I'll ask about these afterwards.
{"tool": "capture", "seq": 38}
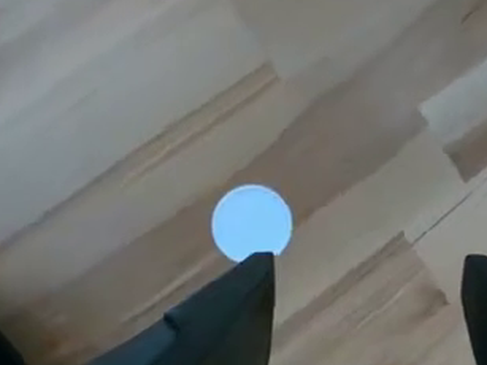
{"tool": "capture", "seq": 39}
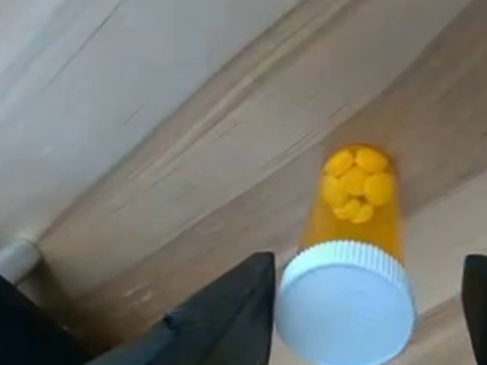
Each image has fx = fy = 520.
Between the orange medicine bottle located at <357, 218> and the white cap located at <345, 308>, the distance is 0.03 meters.
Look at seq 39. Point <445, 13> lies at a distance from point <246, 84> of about 0.05 meters.
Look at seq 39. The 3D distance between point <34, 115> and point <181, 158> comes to 0.04 meters.
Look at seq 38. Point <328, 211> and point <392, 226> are 0.03 meters apart.
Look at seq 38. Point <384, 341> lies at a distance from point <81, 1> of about 0.19 meters.
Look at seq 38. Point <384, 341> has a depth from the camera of 0.23 meters.
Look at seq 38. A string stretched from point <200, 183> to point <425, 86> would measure 0.11 meters.
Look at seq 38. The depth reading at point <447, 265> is 0.23 meters.
